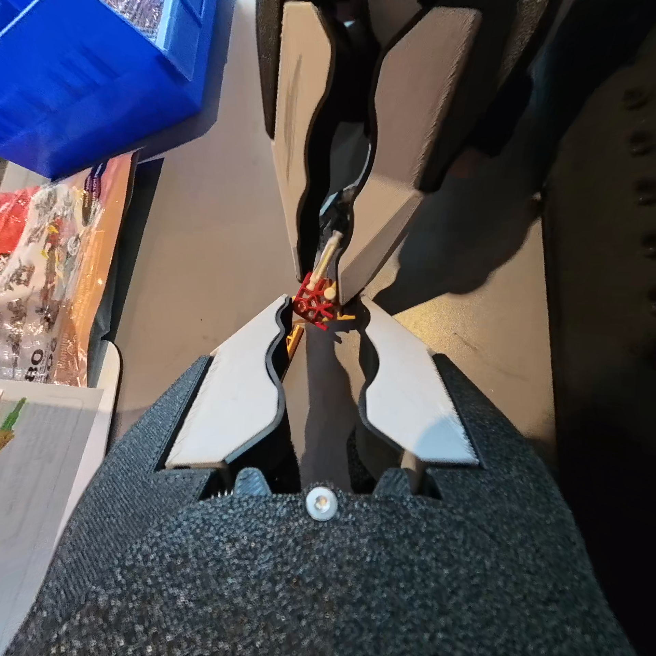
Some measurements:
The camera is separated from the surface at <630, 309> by 101 millimeters.
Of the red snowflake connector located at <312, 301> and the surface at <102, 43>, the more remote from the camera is the surface at <102, 43>.
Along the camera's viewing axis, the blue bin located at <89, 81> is 230 millimeters out.
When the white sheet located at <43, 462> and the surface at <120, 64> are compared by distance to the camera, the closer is the white sheet located at <43, 462>.
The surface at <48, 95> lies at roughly 242 millimeters from the camera.
